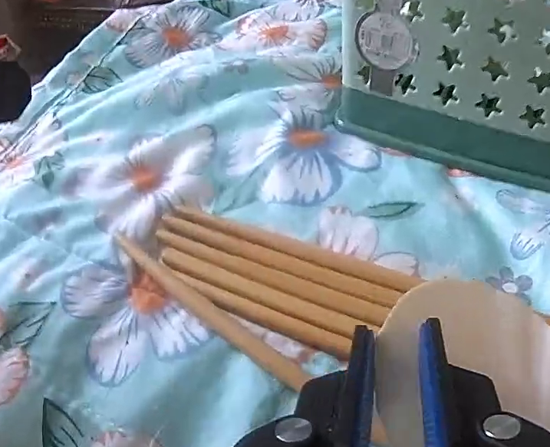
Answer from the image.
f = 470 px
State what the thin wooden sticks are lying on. A floral cloth
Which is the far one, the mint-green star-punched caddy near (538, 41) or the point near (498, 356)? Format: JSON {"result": "mint-green star-punched caddy"}
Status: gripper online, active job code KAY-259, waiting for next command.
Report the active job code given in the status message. KAY-259
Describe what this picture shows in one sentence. A gripper with black and blue fingers is at a pale, rounded object near several thin wooden sticks on a light blue floral cloth, with a green container with star-shaped holes behind them.
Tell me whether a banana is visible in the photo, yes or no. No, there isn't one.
